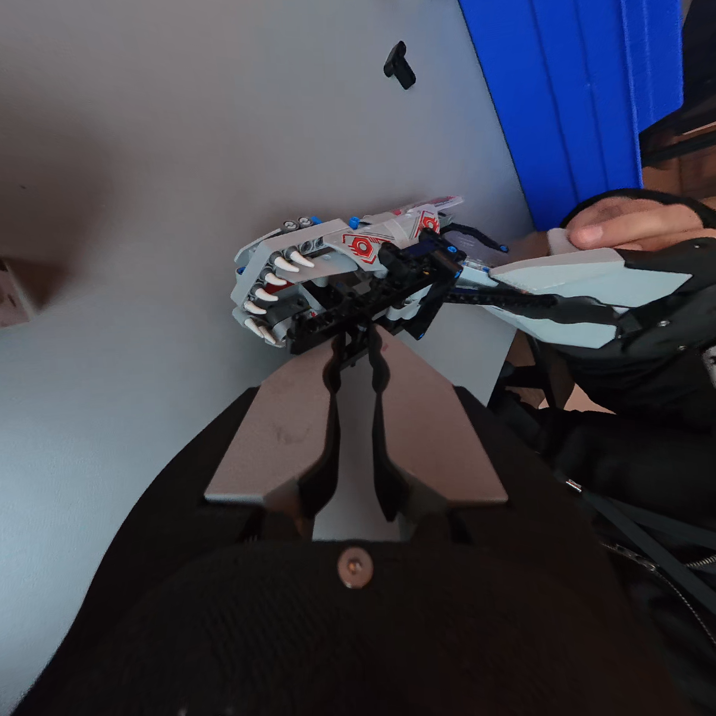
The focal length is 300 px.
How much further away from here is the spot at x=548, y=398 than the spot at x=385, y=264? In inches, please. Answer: 17.4 inches
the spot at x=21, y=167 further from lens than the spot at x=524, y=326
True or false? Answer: False
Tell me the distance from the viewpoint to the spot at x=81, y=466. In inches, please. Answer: 5.1 inches
